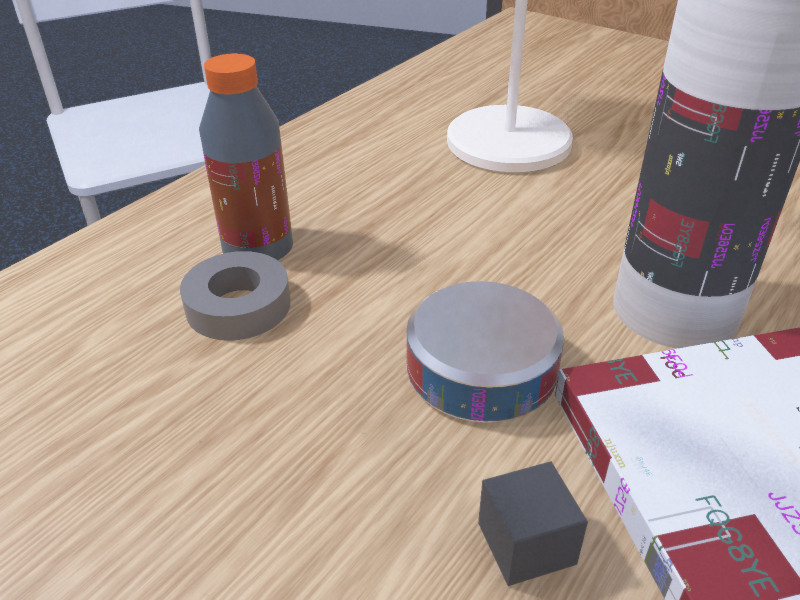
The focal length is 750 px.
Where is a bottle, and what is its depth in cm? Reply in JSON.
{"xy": [244, 160], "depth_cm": 45.9}
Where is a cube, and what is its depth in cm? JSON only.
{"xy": [531, 522], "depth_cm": 31.1}
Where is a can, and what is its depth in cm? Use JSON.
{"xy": [484, 351], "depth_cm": 38.9}
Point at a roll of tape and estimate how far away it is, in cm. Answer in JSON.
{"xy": [238, 311], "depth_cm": 44.1}
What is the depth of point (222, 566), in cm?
33.3
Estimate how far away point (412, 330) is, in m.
0.404
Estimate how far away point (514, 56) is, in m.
0.590
